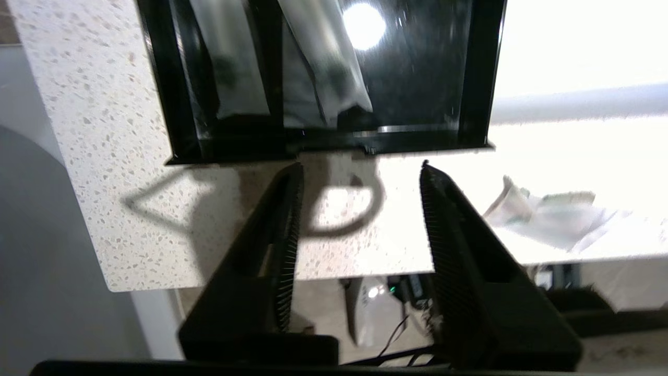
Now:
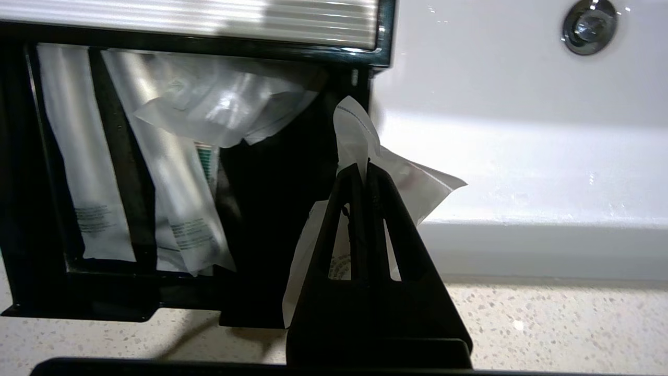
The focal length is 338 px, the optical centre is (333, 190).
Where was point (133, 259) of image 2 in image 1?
[268, 111]
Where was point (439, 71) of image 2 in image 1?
out of view
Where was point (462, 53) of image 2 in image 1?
out of view
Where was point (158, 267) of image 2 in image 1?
[284, 123]
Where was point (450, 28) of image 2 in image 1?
out of view
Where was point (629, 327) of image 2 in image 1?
out of view
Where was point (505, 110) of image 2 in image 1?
out of view
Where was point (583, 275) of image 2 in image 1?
out of view
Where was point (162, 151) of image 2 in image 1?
out of view
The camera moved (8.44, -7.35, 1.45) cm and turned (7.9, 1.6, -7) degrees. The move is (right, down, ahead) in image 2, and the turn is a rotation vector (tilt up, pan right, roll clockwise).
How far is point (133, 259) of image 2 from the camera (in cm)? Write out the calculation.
Match in image 1: (268, 111)
Lens distortion: small
Without the rotation = (268, 111) rotated by (-7.9, -1.6, 7) degrees = (267, 151)
Disparity in x = 267 − 133 = 134 px
Pixels from centre = 267 − 333 = -66 px
Depth = (focal length × move right − pixels from centre × move ahead) / disparity = (338 × 8.44 − (-66) × 1.45) / 134 = (2852.72 − (-95.7)) / 134 = 2948.42 / 134 = 22.0 cm
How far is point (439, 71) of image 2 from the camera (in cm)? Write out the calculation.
Match in image 1: out of view, so can't triangulate
Estimated depth ≈ 35.5 cm
